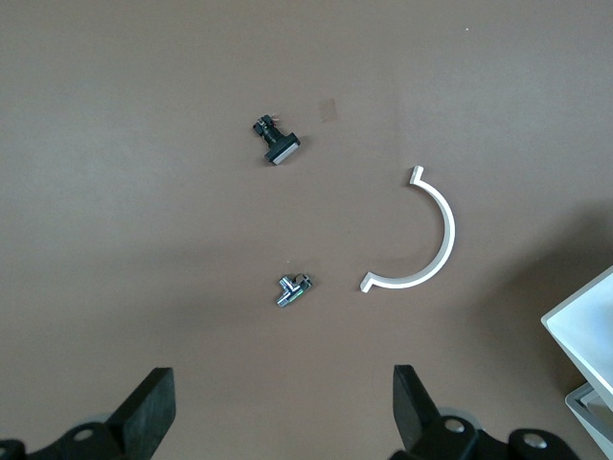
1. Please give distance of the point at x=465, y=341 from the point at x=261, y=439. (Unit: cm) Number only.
36.1
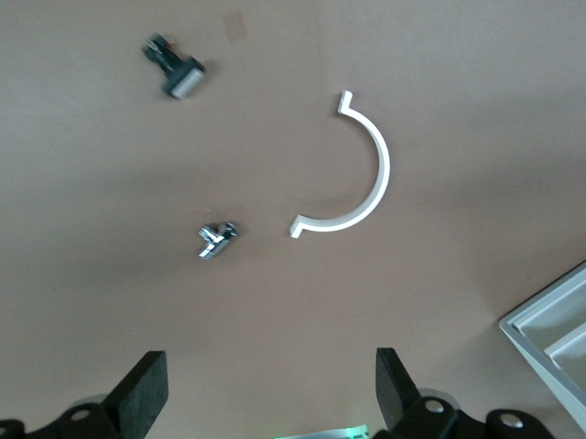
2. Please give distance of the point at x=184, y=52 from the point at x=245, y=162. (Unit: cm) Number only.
14.4
